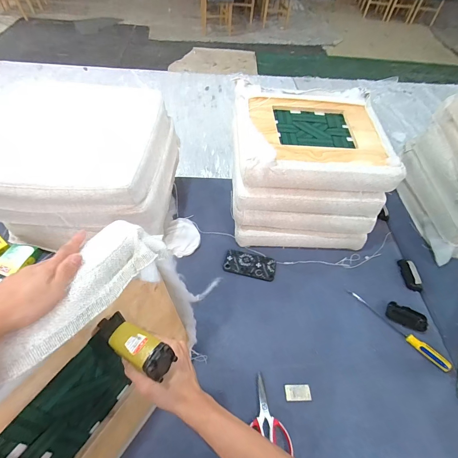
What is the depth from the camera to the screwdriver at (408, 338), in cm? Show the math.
Opposite edges: (348, 291), (451, 370)
True size across the line of sight ≈ 36.7 cm
Size in the image = √((451 - 348)² + (370 - 291)²) = 130 px
Focal length ≈ 290 px
Distance from the camera = focal length · true size / size in the image = 290 · 36.7 / 130 = 81.9 cm
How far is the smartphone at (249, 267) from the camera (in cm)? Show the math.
Opposite edges: (224, 259), (275, 270)
True size across the line of sight ≈ 16.9 cm
Size in the image = √((275 - 224)² + (270 - 259)²) = 52 px
Distance from the camera = focal length · true size / size in the image = 290 · 16.9 / 52 = 94.2 cm
